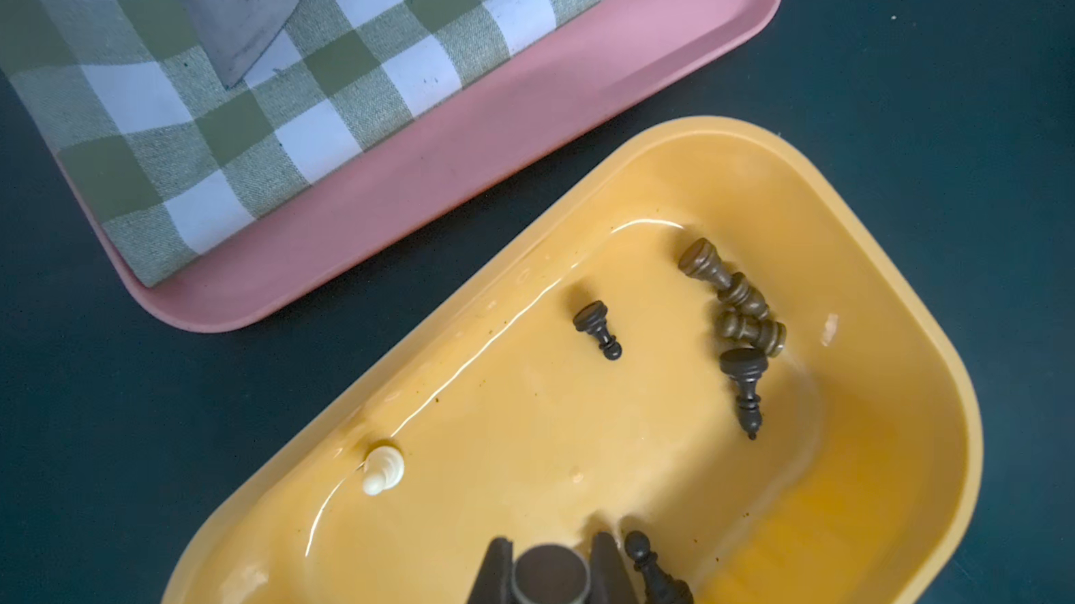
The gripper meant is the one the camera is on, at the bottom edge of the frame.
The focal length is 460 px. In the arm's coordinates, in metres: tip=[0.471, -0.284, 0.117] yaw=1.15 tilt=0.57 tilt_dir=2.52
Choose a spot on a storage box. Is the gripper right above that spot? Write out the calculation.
Storage box: pixel (903, 481)
Spot straight below the gripper: (546, 573)
Gap right in the image ≈ 0.138 m
Gap up in the image ≈ -0.001 m
Image right, in the arm's axes = (cos(yaw), sin(yaw)) = (cos(1.15), sin(1.15)) = (0.408, 0.913)
Image up, in the arm's axes = (-sin(yaw), cos(yaw)) = (-0.913, 0.408)
Move = gap right × image right + gap up × image up = 0.138 × (0.408, 0.913) + (-0.001) × (-0.913, 0.408) = (0.057, 0.126) m
Goal = tip + move = (0.471, -0.284) + (0.057, 0.126) = (0.528, -0.158) m
Length of the move = √(0.057² + 0.126²) = 0.138 m
Lined up (within 0.02 m)? 0.138 ≥ 0.02, so no
